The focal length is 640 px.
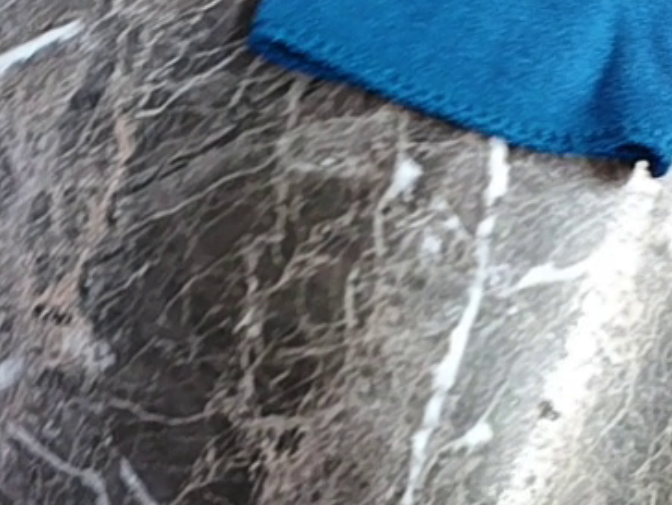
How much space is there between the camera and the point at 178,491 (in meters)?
0.157

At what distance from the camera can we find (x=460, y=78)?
0.539 feet

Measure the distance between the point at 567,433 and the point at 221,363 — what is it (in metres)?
0.096

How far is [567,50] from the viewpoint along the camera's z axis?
0.537 ft

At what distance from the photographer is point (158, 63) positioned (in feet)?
0.536

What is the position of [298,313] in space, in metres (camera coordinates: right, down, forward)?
(-0.009, 0.016, 0.161)

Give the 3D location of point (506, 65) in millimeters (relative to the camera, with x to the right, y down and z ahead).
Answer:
(47, -51, 164)

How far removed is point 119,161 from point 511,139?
106 mm

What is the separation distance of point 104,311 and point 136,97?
0.190 feet

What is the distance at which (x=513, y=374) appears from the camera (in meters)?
0.163

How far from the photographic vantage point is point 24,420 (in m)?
0.155

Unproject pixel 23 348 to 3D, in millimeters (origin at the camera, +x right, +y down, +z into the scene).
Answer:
(-85, 26, 157)

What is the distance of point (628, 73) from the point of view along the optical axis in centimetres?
15.9

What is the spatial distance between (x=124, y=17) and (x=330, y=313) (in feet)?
0.328

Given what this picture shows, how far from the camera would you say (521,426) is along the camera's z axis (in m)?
0.162

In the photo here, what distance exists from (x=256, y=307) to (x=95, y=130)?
65 mm

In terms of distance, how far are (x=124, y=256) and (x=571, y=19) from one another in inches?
5.48

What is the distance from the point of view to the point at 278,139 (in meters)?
0.164
